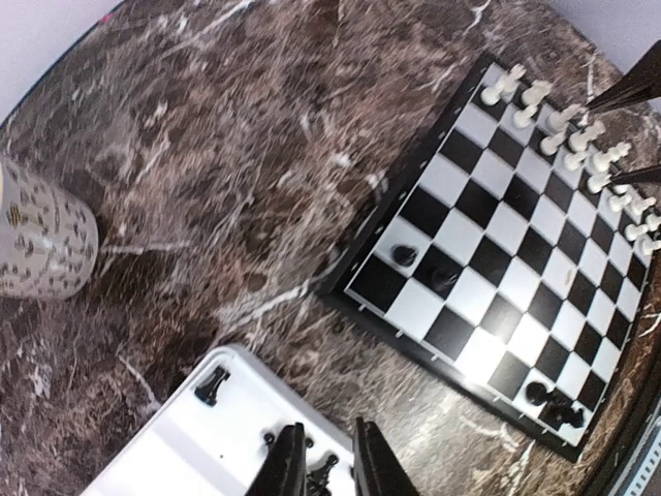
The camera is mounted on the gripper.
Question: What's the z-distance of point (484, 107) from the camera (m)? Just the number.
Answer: 0.279

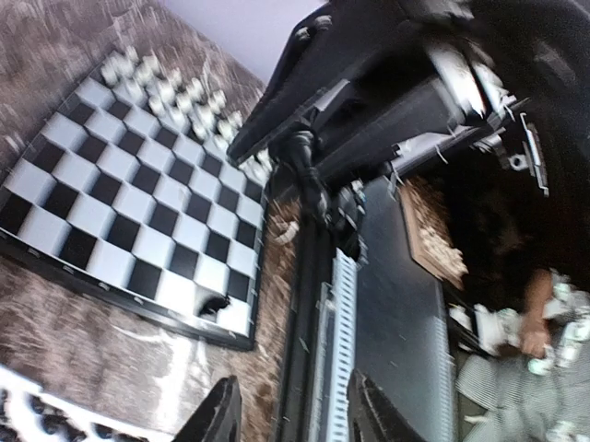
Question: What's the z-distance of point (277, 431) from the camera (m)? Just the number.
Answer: 0.283

